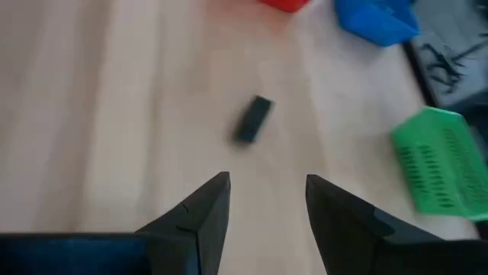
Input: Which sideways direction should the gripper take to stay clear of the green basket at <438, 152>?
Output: left
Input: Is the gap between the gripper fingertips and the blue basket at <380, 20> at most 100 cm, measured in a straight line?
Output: yes
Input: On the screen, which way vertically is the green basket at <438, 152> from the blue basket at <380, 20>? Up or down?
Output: down
